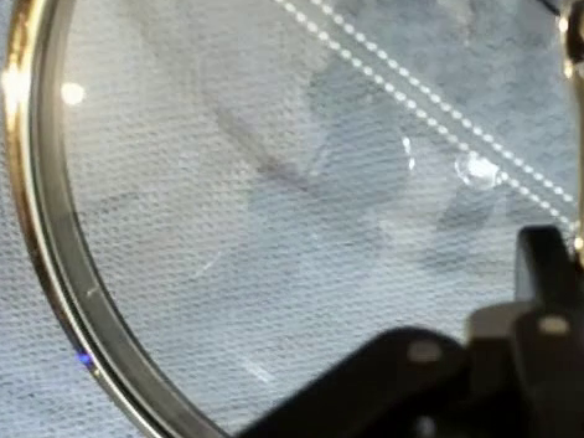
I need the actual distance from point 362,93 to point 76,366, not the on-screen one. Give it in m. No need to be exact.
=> 0.20
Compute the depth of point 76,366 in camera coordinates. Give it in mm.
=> 462
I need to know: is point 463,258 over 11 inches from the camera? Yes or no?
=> yes
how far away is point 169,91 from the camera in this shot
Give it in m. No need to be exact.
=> 0.39
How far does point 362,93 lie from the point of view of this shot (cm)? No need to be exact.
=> 38
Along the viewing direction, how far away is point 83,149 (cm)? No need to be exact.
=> 41
